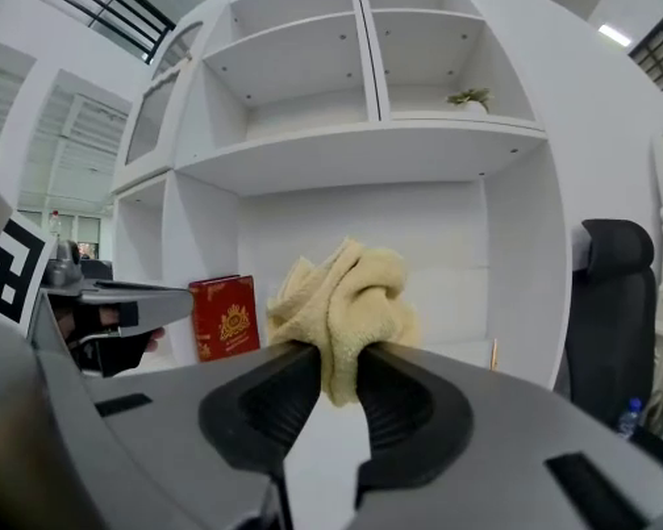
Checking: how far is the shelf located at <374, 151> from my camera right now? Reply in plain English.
Along the camera's viewing axis, the shelf located at <374, 151> is 306 mm out.
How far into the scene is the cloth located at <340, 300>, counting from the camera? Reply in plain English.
From where the picture was taken, the cloth located at <340, 300> is about 104 mm away.
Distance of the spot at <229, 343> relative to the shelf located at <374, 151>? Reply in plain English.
Measured point to point, the shelf located at <374, 151> and the spot at <229, 343> are 514 mm apart.
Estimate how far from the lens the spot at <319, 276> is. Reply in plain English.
Seen from the camera, the spot at <319, 276> lies at a depth of 105 mm.
